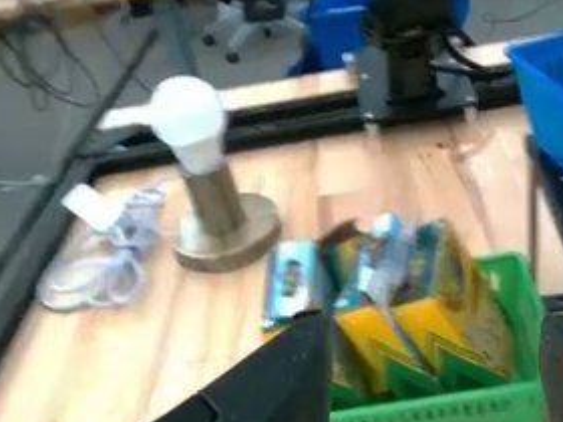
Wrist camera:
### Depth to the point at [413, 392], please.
Around 36.8 cm.

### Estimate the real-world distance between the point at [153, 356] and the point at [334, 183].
approx 24.3 cm

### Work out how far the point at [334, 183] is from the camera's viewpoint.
About 64.0 cm from the camera.

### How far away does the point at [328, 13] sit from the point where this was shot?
Maybe 191.3 cm.

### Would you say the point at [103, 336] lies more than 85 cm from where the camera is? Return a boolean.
false

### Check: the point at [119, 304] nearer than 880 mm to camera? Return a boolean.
true

